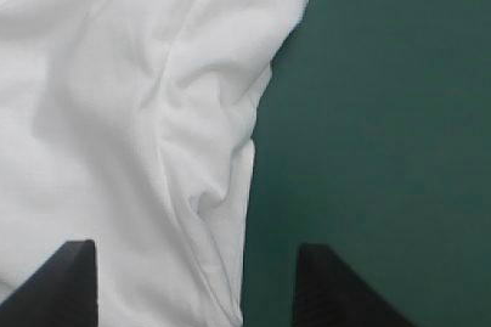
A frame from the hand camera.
Prompt: How far does the T-shirt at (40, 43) sit to either side of the jaws?
[A] 8 cm right [B] 8 cm left
Response: B

Prompt: how far do the fingers have to go forward to get to the T-shirt
[A] 13 cm [B] 8 cm [C] 21 cm
Response: C

